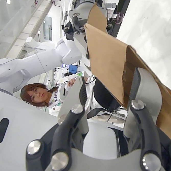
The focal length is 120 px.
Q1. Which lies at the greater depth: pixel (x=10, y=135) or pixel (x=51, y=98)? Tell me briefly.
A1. Pixel (x=51, y=98), by depth.

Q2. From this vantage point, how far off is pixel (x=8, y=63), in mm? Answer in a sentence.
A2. That's 510 mm.

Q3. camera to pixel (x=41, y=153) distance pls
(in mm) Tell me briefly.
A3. Looks like 74 mm.

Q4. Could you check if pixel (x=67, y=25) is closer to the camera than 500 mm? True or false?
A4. true

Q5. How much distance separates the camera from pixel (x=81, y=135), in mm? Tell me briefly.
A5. Roughly 88 mm.

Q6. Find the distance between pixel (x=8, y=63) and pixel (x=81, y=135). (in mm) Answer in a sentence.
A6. They're about 523 mm apart.

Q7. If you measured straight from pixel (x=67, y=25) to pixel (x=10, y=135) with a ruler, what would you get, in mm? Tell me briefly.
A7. Just about 350 mm.

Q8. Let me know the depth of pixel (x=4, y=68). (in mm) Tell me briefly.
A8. Maybe 504 mm.

